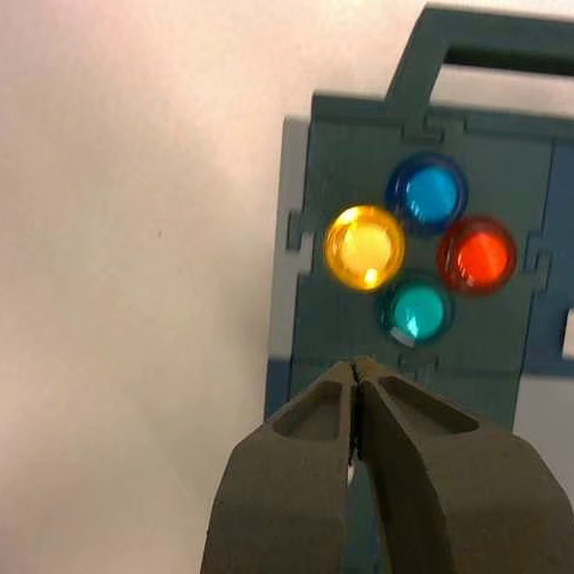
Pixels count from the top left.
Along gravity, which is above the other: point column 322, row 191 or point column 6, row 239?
point column 322, row 191
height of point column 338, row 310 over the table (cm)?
about 8.7 cm
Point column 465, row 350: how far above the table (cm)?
about 8.7 cm
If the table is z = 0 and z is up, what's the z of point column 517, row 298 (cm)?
about 8.7 cm
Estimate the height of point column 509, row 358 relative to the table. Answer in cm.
about 8.7 cm
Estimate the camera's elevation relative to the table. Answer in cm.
about 29.6 cm
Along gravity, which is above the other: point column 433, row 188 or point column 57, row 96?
point column 433, row 188
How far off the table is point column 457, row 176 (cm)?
about 9.3 cm
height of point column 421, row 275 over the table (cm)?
about 8.7 cm
